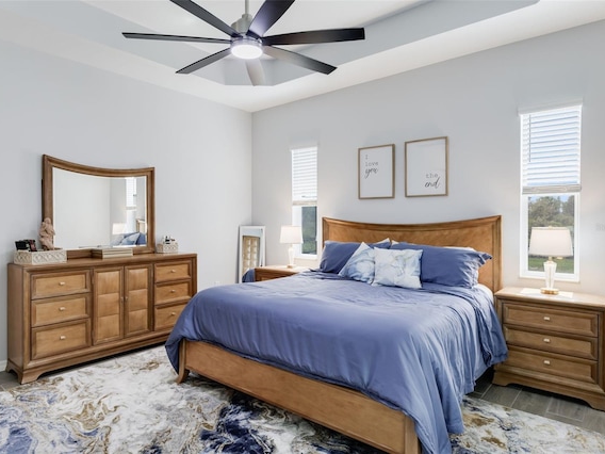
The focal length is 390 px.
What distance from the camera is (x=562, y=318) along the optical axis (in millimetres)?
2853

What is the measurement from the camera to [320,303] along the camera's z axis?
8.32 feet

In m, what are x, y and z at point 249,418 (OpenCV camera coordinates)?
(-0.35, 1.25, 2.52)

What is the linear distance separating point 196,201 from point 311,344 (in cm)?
325

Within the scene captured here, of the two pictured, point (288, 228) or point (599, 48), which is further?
point (288, 228)

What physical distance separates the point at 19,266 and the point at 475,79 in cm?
438

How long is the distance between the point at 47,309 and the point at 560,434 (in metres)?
3.83

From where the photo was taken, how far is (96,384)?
120 inches

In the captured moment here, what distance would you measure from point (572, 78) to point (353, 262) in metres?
2.38

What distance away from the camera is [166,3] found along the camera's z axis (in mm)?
3280

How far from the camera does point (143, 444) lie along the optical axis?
2.22m

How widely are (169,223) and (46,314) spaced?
5.77 ft

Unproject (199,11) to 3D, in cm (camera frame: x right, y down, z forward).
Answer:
(-60, -126, 225)

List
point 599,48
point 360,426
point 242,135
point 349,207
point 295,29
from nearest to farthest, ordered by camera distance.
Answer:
1. point 360,426
2. point 599,48
3. point 295,29
4. point 349,207
5. point 242,135

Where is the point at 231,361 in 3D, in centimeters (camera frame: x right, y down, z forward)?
(-50, 95, 271)

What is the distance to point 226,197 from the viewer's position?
5.35 m

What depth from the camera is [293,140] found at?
5194 millimetres

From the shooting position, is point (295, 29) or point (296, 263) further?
point (296, 263)

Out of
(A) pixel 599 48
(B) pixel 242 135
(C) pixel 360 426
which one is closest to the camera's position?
(C) pixel 360 426

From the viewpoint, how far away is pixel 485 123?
368 centimetres

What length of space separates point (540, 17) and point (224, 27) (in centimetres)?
248

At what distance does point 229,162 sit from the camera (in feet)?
17.7
